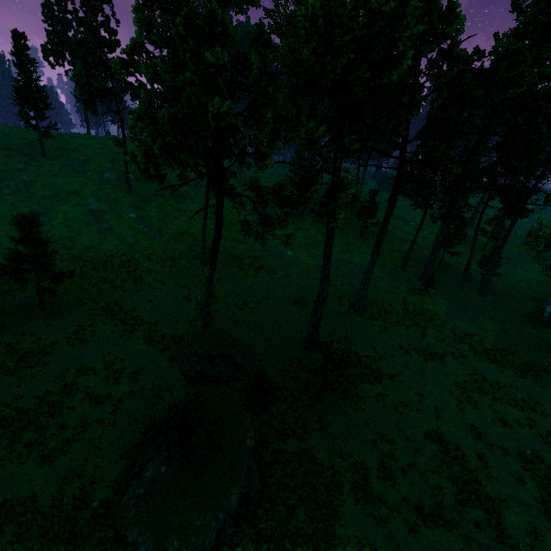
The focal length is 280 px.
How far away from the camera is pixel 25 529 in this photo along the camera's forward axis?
490 inches

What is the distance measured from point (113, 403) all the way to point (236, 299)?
15284mm

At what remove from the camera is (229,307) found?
2948 centimetres

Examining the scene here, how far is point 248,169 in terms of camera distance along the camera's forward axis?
29859mm

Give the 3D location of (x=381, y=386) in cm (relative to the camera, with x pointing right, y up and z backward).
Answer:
(854, -889, -2214)

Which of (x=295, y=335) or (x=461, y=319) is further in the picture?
(x=461, y=319)

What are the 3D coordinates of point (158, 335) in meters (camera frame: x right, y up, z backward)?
(-10.03, -5.14, -23.69)

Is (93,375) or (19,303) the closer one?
(93,375)

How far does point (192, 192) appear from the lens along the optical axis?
52125 millimetres

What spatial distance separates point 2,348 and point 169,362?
11.5 metres

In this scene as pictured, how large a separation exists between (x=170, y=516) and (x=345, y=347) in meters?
18.5

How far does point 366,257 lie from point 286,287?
1731 cm

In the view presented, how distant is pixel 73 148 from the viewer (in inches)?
2013

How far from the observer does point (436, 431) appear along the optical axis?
18844 mm

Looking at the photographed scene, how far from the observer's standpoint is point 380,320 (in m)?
30.8

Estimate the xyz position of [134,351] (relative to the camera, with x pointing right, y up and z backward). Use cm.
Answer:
(-1154, -624, -2258)

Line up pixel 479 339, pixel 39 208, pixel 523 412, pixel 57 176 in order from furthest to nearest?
pixel 57 176, pixel 39 208, pixel 479 339, pixel 523 412

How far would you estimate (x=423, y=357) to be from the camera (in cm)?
2620

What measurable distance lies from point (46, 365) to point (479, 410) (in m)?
32.1

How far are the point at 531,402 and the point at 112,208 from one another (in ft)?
174

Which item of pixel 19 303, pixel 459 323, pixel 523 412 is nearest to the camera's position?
pixel 523 412

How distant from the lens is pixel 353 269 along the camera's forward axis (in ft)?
133

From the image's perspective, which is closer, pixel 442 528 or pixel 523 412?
pixel 442 528
